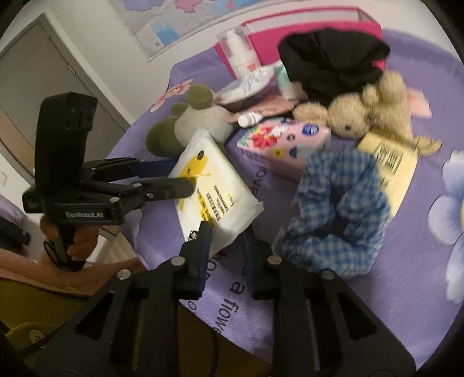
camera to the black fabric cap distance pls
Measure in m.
0.095

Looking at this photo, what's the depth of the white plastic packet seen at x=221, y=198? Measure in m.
0.131

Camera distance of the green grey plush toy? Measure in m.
0.206

